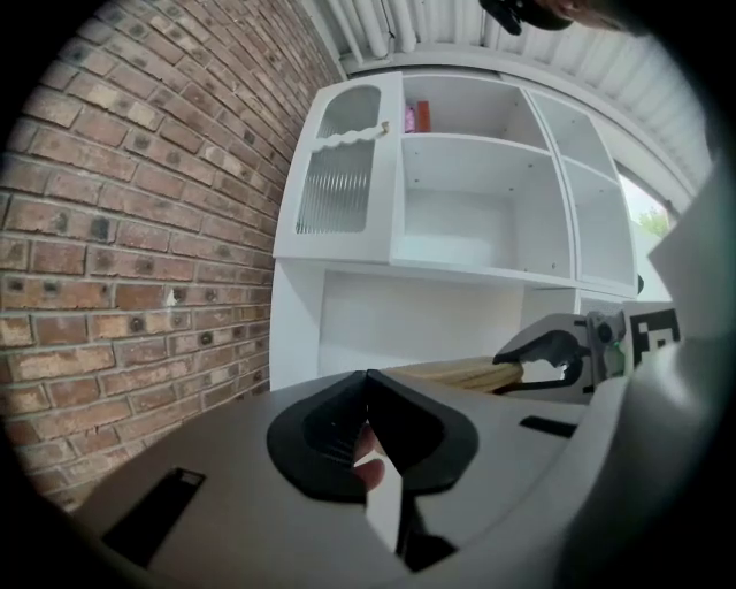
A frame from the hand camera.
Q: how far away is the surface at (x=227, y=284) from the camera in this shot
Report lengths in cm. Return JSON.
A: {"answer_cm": 40.8}
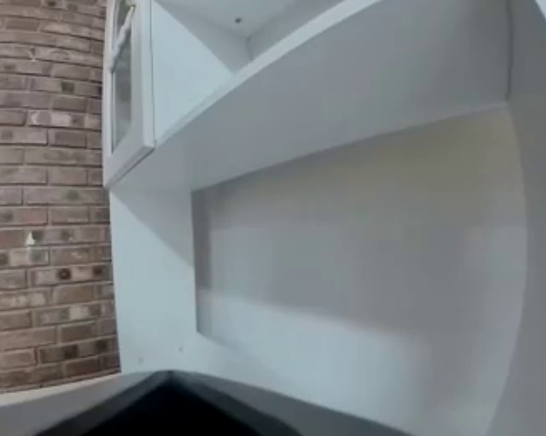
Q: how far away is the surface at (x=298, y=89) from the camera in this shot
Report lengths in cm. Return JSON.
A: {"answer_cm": 24.5}
